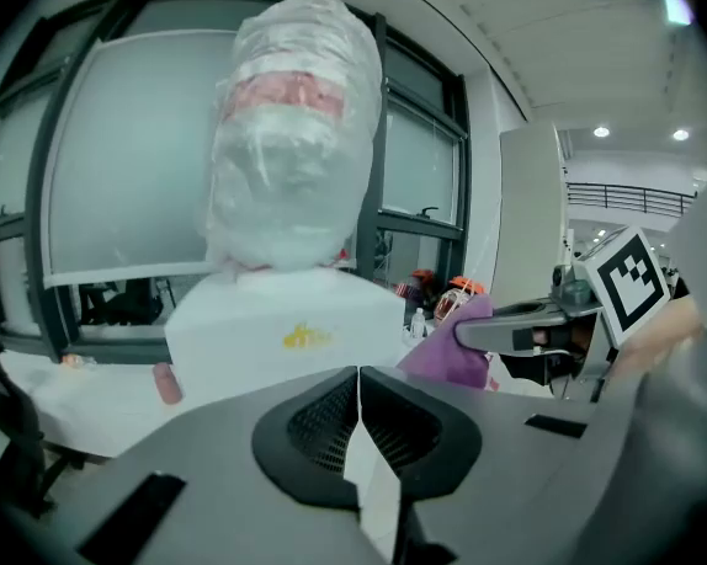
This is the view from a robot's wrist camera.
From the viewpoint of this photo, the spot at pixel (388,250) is 59.1 inches away.
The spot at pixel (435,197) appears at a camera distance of 46.1 inches.
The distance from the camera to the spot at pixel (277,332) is 7.0 inches.
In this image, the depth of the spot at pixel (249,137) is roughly 6.1 inches.
